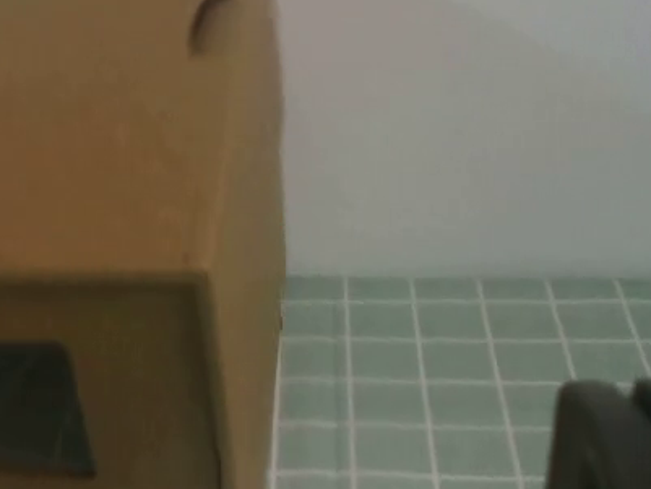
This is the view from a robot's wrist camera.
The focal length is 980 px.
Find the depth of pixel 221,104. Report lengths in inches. 15.3
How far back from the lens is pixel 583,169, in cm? 67.6
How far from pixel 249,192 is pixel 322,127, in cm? 22.3
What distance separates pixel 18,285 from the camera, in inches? 12.2
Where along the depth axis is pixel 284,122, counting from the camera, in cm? 65.6
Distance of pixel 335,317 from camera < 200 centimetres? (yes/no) yes
